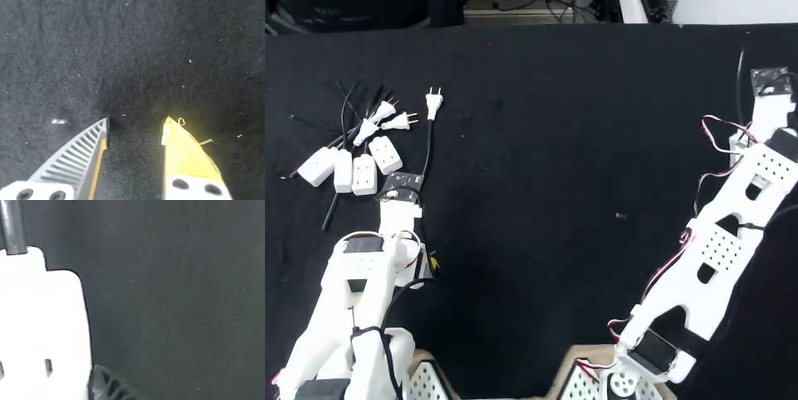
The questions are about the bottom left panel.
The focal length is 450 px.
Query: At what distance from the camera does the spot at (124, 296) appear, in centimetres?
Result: 16.5cm
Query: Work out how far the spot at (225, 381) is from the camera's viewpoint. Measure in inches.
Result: 7.1in
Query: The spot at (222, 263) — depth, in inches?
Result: 7.1in
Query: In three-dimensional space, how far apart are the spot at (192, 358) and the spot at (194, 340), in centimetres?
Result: 0.7cm
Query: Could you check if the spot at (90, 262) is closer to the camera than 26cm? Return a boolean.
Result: true
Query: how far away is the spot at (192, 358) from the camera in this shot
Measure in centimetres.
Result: 17.5cm
